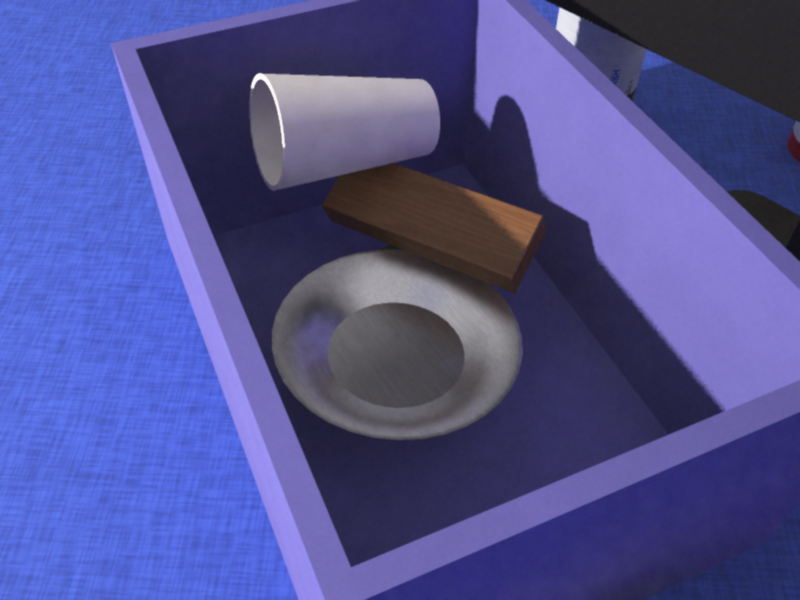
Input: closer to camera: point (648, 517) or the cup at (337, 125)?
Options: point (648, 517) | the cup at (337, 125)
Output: point (648, 517)
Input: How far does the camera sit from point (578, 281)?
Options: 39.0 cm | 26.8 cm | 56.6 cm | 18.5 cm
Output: 56.6 cm
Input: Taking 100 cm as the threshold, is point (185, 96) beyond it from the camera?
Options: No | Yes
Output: No
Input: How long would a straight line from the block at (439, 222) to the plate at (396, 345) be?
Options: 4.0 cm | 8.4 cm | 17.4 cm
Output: 8.4 cm
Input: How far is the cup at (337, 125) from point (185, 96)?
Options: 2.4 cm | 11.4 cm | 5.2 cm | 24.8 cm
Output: 11.4 cm
